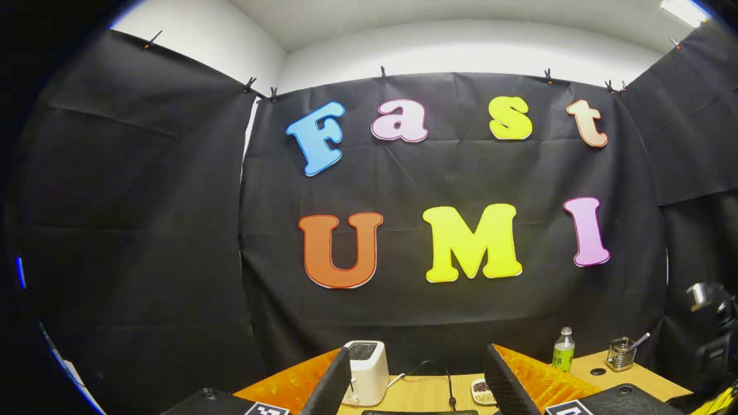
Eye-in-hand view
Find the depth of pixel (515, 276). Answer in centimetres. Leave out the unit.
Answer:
76
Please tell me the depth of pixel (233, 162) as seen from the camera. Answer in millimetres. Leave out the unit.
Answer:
935
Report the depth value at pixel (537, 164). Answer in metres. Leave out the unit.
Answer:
0.84
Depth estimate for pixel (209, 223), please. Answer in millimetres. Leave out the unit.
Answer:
798
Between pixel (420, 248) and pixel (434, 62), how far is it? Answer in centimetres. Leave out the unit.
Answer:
134
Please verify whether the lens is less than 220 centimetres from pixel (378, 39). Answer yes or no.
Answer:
Yes
